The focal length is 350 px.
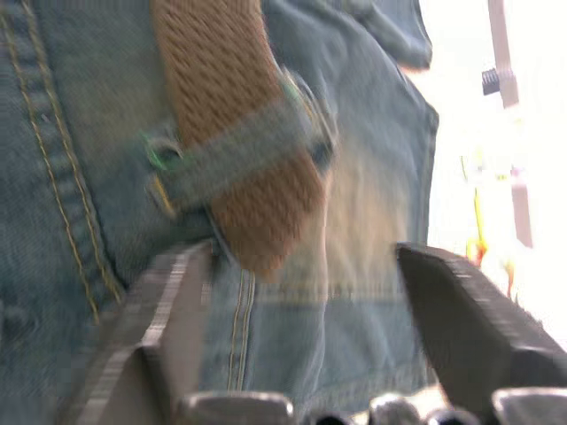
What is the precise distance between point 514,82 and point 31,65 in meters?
0.787

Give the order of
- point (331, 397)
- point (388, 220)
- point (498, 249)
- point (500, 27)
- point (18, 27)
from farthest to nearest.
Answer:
point (500, 27), point (498, 249), point (388, 220), point (331, 397), point (18, 27)

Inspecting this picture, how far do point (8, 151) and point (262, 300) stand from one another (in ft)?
0.364

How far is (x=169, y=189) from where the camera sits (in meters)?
0.111

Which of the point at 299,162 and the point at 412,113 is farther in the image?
the point at 412,113

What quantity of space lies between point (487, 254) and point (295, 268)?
0.350 metres

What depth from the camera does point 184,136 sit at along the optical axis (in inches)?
4.40

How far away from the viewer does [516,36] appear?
25.69 inches

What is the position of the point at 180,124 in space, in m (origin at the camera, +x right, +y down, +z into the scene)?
(-0.035, -0.028, 0.112)

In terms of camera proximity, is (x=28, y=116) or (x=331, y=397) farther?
(x=331, y=397)

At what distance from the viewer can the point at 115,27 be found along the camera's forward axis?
110mm

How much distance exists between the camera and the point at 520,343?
6.0cm

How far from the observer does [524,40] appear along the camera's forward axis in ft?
2.119

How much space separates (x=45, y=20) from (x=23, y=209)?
0.180 ft

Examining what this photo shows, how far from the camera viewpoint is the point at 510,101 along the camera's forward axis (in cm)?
67.2

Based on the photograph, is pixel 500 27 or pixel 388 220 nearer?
pixel 388 220

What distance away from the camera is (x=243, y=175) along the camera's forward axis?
4.52 inches

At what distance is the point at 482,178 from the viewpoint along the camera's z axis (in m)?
0.467

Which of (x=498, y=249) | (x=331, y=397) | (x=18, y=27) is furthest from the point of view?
(x=498, y=249)

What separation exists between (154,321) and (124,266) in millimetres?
51

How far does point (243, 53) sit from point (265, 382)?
0.141m

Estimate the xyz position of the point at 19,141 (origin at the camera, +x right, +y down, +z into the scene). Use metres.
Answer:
(-0.072, -0.019, 0.091)

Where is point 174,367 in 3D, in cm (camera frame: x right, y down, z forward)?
(-2.2, 3.1, 6.7)
